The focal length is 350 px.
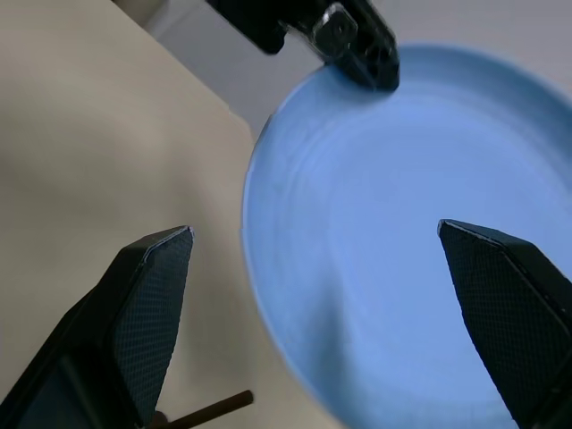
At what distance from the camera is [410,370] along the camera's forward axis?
0.402 feet

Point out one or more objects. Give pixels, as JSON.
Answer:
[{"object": "plate", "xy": [403, 224]}]

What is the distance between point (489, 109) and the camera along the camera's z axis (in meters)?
0.181

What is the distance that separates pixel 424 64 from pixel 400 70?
0.041 feet

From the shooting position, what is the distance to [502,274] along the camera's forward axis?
0.075 metres

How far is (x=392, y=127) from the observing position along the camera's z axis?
6.78 inches

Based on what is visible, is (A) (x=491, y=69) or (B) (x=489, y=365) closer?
(B) (x=489, y=365)

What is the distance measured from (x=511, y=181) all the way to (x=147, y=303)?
17.9 centimetres

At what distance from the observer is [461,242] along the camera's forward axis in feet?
0.302

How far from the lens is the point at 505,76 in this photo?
0.580 ft

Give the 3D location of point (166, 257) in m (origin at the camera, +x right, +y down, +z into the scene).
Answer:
(-0.027, 0.010, 0.082)

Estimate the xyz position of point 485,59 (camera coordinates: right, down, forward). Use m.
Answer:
(0.102, -0.078, 0.176)

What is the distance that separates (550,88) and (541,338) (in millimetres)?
164

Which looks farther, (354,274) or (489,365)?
(354,274)

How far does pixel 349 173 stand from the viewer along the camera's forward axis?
0.160m

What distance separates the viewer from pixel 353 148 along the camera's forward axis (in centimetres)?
16.5

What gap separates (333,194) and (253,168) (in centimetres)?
3.7

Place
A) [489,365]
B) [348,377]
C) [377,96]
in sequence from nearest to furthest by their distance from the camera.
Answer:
1. [489,365]
2. [348,377]
3. [377,96]
